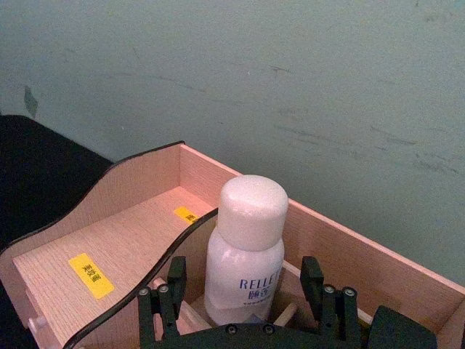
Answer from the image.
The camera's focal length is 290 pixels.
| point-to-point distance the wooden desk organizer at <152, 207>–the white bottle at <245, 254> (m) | 0.18 |
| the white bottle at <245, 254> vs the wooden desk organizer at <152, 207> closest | white bottle |
